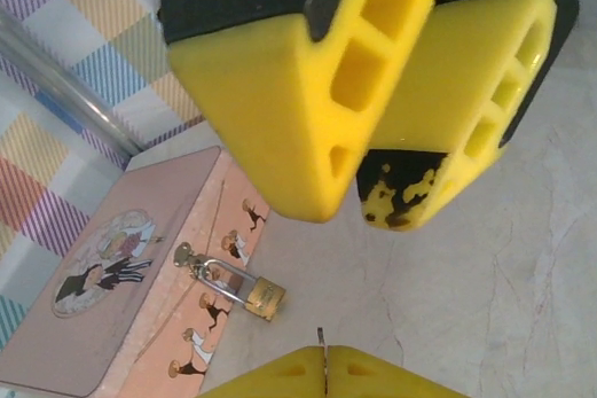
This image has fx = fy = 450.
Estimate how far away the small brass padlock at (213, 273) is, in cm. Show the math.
Actual size ~ 9.5 cm
Edge pixels: (174, 253), (277, 305)
Size in the image = sqrt((277 - 174)**2 + (305 - 253)**2) = 115 px
Distance from the camera = focal length * actual size / size in the image = 450 * 9.5 / 115 = 37.2 cm
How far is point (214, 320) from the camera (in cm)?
39.3
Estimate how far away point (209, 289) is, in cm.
39.1
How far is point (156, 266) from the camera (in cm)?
35.9
